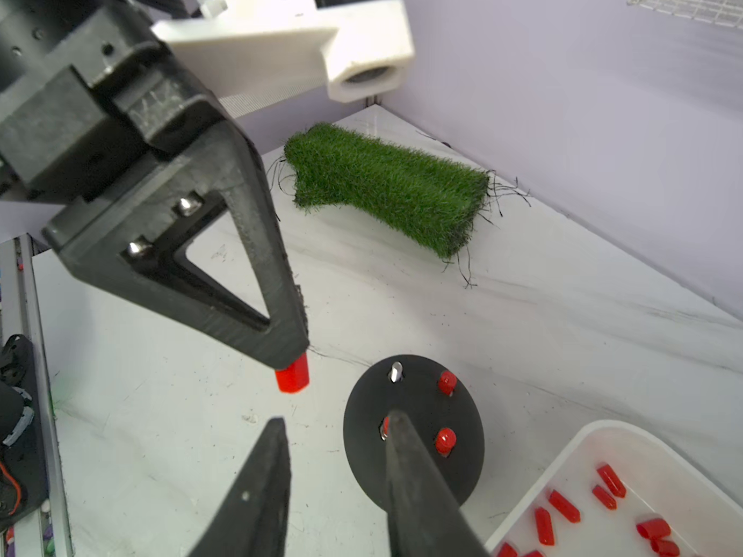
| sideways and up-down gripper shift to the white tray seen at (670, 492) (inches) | right 11 and down 9 |
